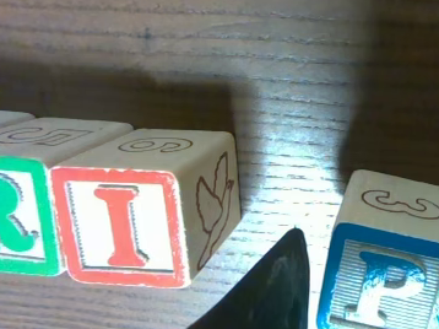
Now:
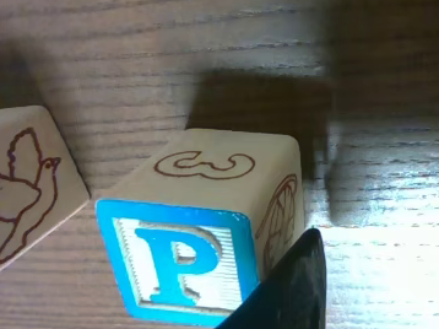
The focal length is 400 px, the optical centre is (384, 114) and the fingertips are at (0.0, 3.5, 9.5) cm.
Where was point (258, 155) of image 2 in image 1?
[437, 202]
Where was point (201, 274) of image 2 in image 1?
[399, 299]
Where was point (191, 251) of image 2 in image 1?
[400, 276]
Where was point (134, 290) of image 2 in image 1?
[330, 307]
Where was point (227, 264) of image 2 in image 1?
[426, 292]
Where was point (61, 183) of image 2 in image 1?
[232, 202]
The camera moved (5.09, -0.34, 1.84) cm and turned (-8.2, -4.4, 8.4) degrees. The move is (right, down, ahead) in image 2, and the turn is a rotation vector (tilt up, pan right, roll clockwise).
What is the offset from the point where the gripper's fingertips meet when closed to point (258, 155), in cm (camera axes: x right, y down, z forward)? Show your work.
Match in image 1: (437, 202)
Lens distortion: small
Without the rotation = (437, 202) rotated by (8.2, 4.4, -8.4) degrees = (475, 134)
Parallax in x = 475 − 258 = 217 px
Pixels from centre = 475 − 384 = 91 px
Depth = (focal length × move right − pixels from centre × move ahead) / parallax = (400 × 5.09 − 91 × 1.84) / 217 = (2036 − 167.44) / 217 = 1868.56 / 217 = 8.6 cm
Right of the camera = (x − centre x) × depth / focal length = (258 − 384) × 8.6 / 400 = -2.7 cm
Down from the camera = (y − centre y) × depth / focal length = (155 − 114) × 8.6 / 400 = 0.9 cm
Offset = (right, down, depth) − fingertips = (-2.7, 0.9, 8.6) − (0.0, 3.5, 9.5) = (-2.7, -2.6, -0.9) cm
Is that point where the fingertips would close? no
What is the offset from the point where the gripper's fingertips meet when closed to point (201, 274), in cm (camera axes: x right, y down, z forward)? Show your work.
Match in image 1: (399, 299)
Lens distortion: small
Without the rotation = (399, 299) rotated by (8.2, 4.4, -8.4) degrees = (450, 229)
Parallax in x = 450 − 201 = 249 px
Pixels from centre = 450 − 384 = 66 px
Depth = (focal length × move right − pixels from centre × move ahead) / parallax = (400 × 5.09 − 66 × 1.84) / 249 = (2036 − 121.44) / 249 = 1914.56 / 249 = 7.7 cm
Right of the camera = (x − centre x) × depth / focal length = (201 − 384) × 7.7 / 400 = -3.5 cm
Down from the camera = (y − centre y) × depth / focal length = (274 − 114) × 7.7 / 400 = 3.1 cm
Offset = (right, down, depth) − fingertips = (-3.5, 3.1, 7.7) − (0.0, 3.5, 9.5) = (-3.5, -0.4, -1.8) cm
Is that point where the fingertips would close? maybe
